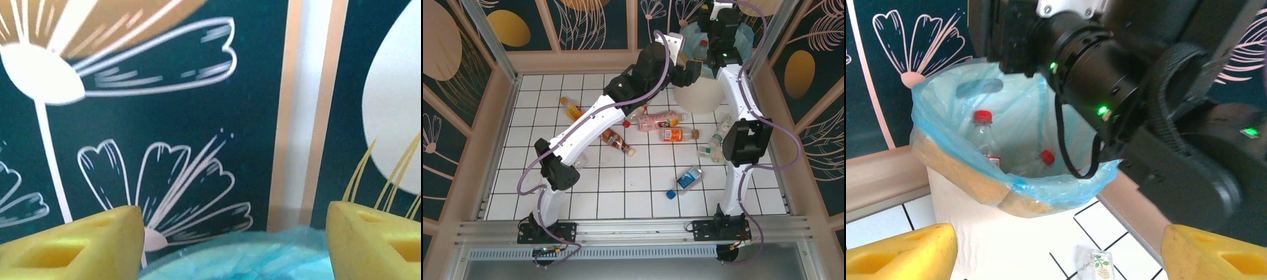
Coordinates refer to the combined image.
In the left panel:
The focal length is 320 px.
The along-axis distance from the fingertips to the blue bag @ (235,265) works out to 8.8 centimeters.
